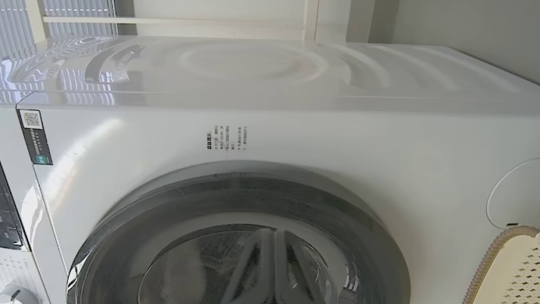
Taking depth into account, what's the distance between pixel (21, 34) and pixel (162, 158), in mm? 988 mm.
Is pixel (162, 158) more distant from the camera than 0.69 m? No.
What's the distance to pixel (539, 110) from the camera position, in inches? 17.3 in.
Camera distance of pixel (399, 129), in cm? 42.3 cm.
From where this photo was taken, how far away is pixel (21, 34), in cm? 111.5 cm.
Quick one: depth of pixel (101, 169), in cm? 42.2 cm.
